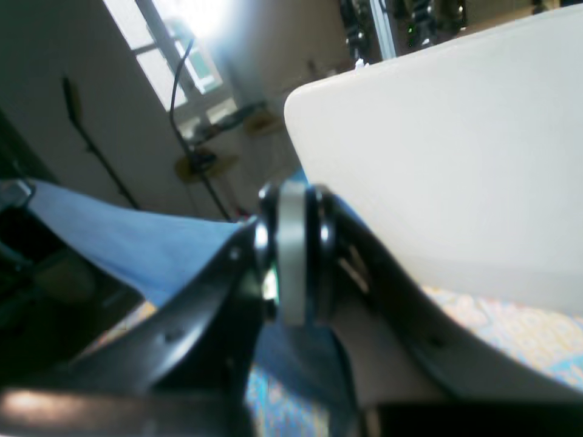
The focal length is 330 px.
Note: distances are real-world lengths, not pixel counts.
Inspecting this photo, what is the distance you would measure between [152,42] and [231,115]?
0.831 metres

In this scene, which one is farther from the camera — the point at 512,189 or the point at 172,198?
the point at 172,198

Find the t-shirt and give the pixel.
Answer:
(143, 248)

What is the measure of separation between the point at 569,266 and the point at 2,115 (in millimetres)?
3036

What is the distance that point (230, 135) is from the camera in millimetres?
2976

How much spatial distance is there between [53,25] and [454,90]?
299.3 cm

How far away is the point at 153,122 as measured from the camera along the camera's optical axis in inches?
111.71

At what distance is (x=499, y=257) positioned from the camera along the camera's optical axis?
0.400 m

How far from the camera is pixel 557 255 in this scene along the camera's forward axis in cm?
35.9

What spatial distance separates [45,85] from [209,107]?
120.2cm

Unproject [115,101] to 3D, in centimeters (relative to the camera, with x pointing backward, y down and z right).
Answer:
(-265.1, -92.6, -138.3)

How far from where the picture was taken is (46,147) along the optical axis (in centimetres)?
242.3

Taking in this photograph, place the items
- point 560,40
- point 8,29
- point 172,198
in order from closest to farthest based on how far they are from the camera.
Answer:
1. point 560,40
2. point 8,29
3. point 172,198

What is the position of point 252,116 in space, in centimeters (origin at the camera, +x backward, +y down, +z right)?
(-306.9, -93.4, -35.8)

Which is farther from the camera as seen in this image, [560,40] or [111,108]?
[111,108]

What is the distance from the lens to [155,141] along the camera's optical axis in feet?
9.409

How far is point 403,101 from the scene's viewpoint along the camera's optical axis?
0.350 metres

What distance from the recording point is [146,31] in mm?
2721
